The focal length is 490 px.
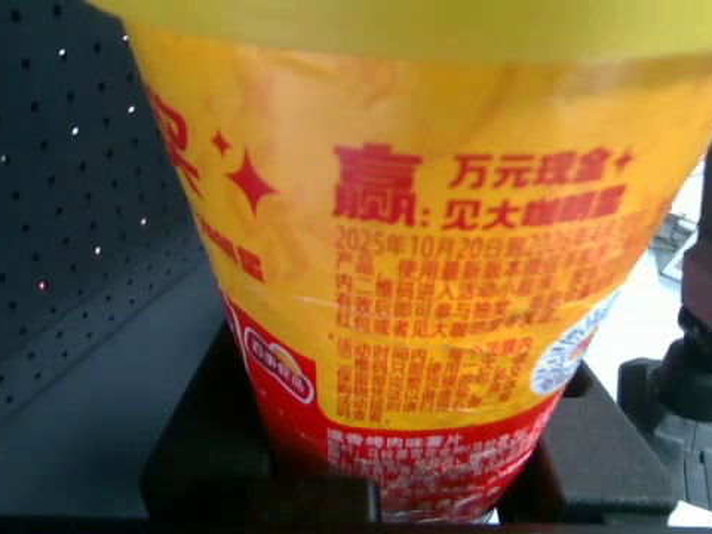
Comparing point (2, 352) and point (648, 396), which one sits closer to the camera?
point (2, 352)

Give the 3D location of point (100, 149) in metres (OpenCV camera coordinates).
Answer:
(-0.178, -0.082, 0.332)

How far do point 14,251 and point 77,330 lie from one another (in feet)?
0.318

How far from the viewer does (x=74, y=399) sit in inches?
14.30

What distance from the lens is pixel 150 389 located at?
15.29 inches

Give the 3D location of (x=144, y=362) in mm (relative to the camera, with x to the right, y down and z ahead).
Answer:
(-180, 82, 405)

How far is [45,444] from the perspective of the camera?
33.3 cm

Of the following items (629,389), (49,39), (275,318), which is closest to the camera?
(275,318)

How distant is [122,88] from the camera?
330 millimetres

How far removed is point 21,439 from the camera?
331 millimetres

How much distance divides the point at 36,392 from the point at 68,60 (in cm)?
23.9

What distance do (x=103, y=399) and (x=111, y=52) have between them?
0.833 ft

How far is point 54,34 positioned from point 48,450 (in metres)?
0.272

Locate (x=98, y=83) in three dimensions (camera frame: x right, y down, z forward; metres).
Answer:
(-0.168, -0.120, 0.311)

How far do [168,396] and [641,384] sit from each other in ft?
1.731

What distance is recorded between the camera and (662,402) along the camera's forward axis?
21.83 inches

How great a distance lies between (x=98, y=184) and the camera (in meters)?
0.341

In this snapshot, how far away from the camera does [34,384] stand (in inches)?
13.77

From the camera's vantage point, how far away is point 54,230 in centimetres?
32.0

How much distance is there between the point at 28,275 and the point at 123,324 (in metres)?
0.120

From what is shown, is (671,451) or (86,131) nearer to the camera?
(86,131)

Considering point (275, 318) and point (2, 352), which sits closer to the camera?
point (275, 318)

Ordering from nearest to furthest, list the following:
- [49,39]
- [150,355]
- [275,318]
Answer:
[275,318] → [49,39] → [150,355]
